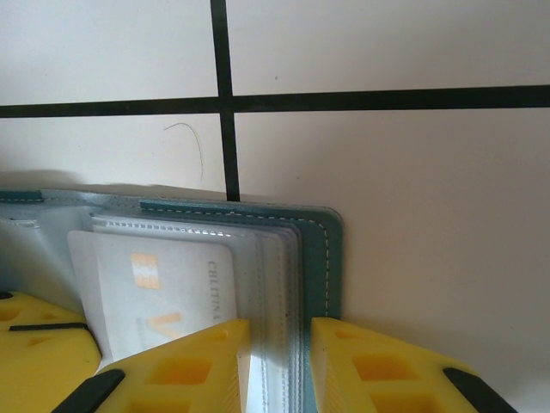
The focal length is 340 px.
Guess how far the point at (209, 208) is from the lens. I'd say 0.092 meters.
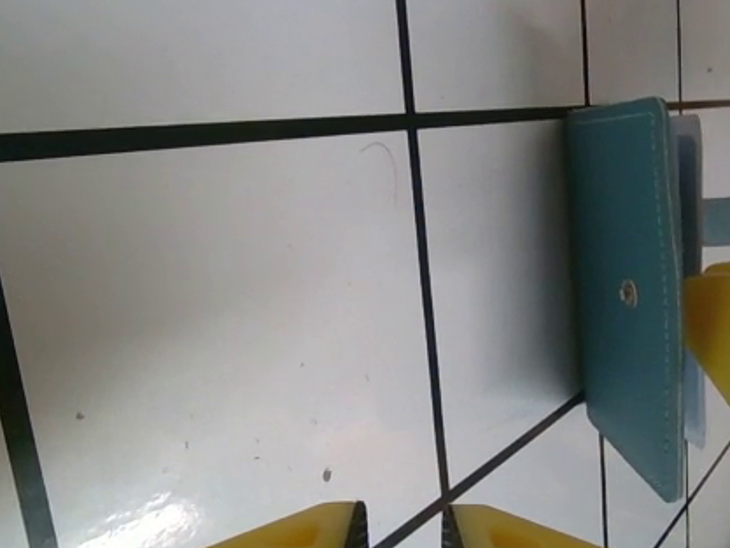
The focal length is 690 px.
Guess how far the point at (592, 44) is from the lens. I'd say 0.239 meters.
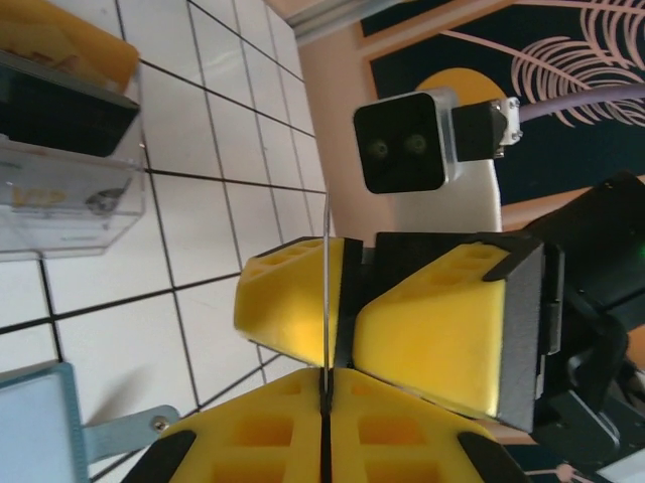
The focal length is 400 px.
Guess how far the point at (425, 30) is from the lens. I'd say 0.676 meters.
